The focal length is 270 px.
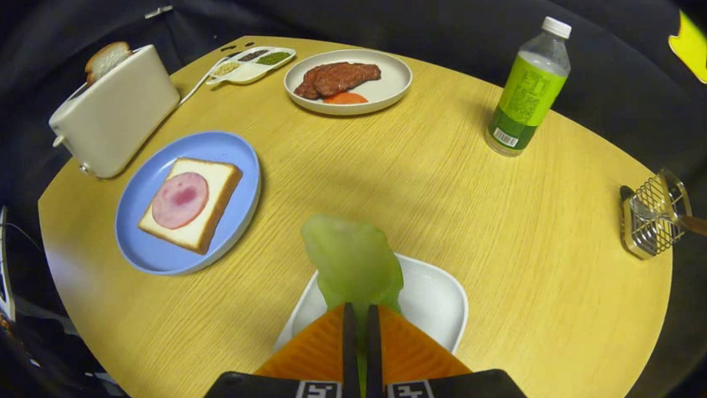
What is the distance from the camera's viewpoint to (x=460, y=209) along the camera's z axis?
0.273 m

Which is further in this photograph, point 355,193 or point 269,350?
point 355,193

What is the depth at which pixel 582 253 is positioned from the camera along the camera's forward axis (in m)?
0.231

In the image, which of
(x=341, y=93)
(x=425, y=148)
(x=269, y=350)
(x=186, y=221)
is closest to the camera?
(x=269, y=350)

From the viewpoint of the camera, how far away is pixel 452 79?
437 mm

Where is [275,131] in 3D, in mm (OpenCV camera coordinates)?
(-108, -106, 355)

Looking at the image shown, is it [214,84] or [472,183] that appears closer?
[472,183]

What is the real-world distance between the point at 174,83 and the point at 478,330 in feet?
2.507

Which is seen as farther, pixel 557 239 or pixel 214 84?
pixel 214 84

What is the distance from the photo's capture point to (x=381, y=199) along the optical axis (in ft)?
0.927

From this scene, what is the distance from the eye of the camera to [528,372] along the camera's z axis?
15.8cm

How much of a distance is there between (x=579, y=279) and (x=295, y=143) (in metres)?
0.391

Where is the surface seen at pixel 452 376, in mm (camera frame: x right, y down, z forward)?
(30, 64, 64)

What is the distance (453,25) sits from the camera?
41.3cm

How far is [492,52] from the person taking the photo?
1.386 feet

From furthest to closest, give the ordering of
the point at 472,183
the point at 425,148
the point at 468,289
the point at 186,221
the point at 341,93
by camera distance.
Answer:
1. the point at 341,93
2. the point at 425,148
3. the point at 472,183
4. the point at 186,221
5. the point at 468,289

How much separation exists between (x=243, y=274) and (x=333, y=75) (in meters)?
0.341

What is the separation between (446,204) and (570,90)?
0.458 metres

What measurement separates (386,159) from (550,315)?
270 millimetres

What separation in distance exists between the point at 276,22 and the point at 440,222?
0.760 metres

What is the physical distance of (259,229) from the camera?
0.865 feet

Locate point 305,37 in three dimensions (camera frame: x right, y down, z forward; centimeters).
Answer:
(-13.4, -50.1, 60.9)

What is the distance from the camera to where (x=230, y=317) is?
0.688 feet
